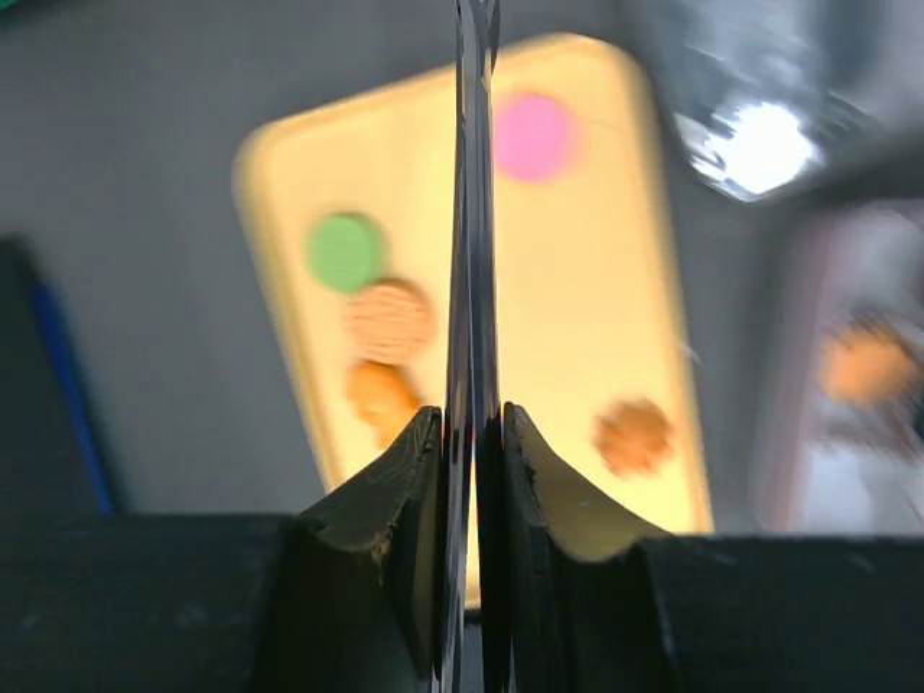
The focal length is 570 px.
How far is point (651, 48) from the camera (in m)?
0.282
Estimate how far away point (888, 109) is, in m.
0.271
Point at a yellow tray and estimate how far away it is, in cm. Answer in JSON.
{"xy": [588, 306], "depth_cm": 31.3}
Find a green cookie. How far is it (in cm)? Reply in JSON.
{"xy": [344, 246], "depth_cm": 32.1}
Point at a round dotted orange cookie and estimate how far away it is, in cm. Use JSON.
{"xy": [633, 436], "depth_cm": 31.5}
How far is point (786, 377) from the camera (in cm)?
29.2
